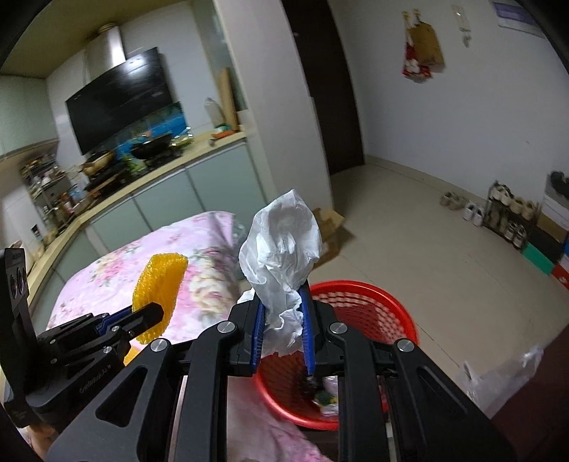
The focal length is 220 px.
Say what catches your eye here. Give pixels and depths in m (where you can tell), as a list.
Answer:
- clear plastic bag (498, 377)
- net (160, 284)
- rack (506, 210)
- crumpled white paper (285, 245): 0.107 m
- red basket (391, 302): 0.249 m

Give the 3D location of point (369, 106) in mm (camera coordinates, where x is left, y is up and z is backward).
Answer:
(-877, 1291, -1815)

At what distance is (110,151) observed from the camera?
3.404 ft

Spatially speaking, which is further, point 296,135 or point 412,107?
point 412,107

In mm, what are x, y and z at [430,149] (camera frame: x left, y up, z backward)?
(-1269, 725, -1456)

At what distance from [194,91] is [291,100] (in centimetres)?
94.7

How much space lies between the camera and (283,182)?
3.610 ft

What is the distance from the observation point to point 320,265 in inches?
49.18

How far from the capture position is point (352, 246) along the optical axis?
1.302 meters

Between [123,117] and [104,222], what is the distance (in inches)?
30.82

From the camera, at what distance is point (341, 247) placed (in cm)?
131.9

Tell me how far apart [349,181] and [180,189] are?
1529mm

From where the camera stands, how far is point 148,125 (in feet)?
4.264

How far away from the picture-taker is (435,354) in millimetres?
641

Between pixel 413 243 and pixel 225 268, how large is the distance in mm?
1183

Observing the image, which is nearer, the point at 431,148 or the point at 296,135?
the point at 296,135

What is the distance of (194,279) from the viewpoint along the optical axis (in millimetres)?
357

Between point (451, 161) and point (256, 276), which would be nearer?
point (256, 276)
